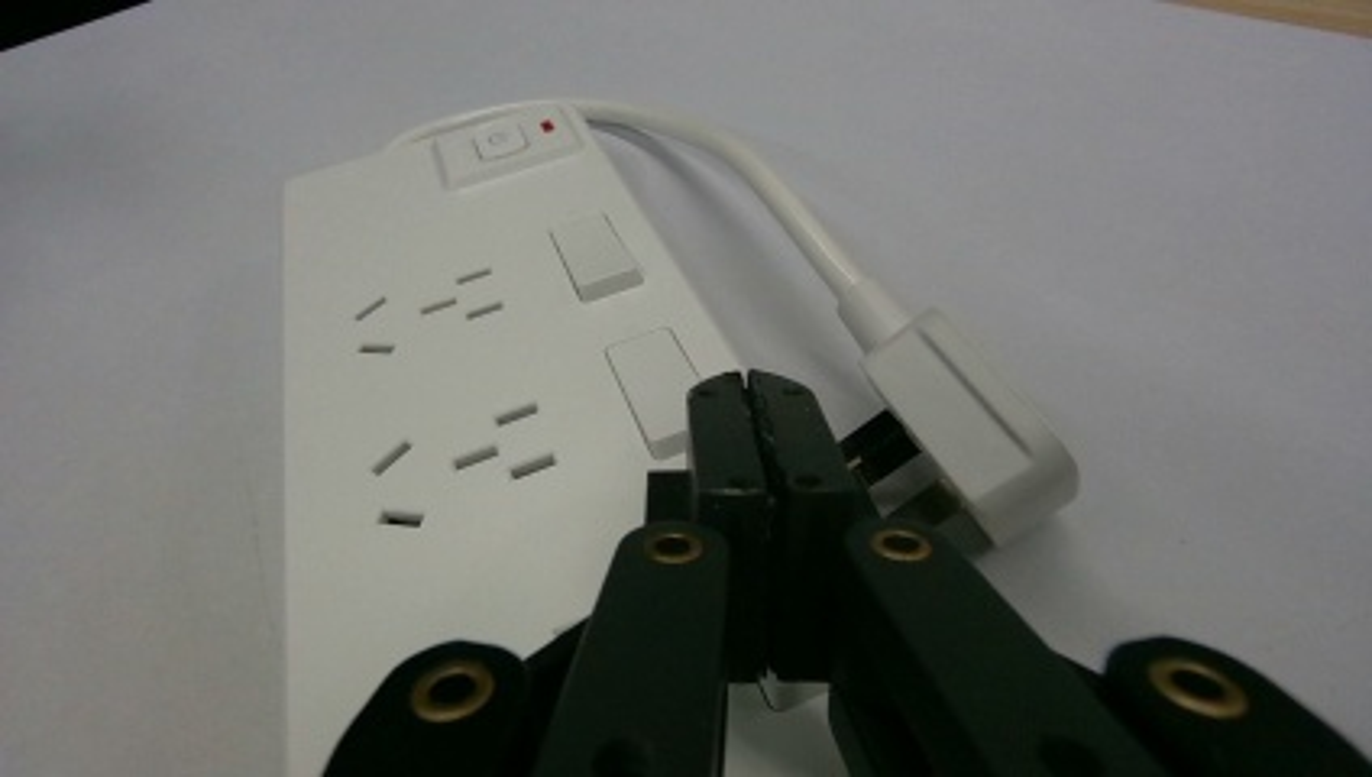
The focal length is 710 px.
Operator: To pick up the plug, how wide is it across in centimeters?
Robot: 1.6
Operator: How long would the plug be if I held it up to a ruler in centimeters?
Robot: 5.4
